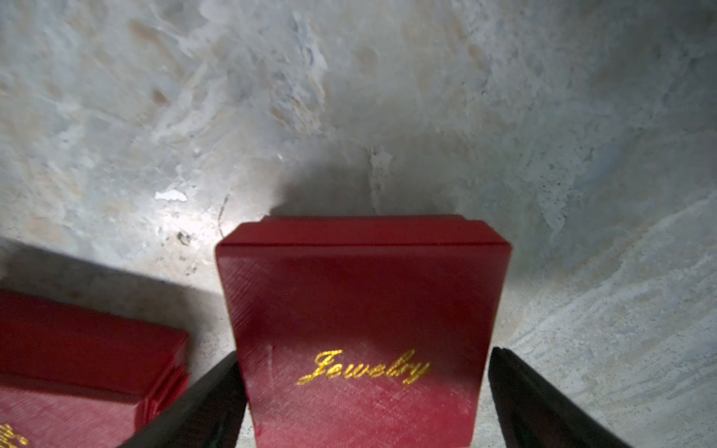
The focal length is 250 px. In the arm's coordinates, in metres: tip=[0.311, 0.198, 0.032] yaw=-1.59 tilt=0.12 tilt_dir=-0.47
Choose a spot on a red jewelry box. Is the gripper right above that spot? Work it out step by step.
Red jewelry box: pixel (362, 302)
Where the gripper would land: (366, 365)
Error right in the image ≈ -0.002 m
Error up in the image ≈ 0.034 m
Image right, in the arm's axes = (cos(yaw), sin(yaw)) = (cos(-1.59), sin(-1.59)) = (-0.019, -1.000)
Image up, in the arm's axes = (-sin(yaw), cos(yaw)) = (1.000, -0.019)
Move = error right * image right + error up * image up = -0.002 * (-0.019, -1.000) + 0.034 * (1.000, -0.019) = (0.034, 0.001) m
Target = tip + move = (0.311, 0.198) + (0.034, 0.001) = (0.345, 0.199) m
Length of the move = sqrt(0.034^2 + 0.001^2) = 0.034 m
Lined up (within 0.02 m)? 0.034 >= 0.02, so no
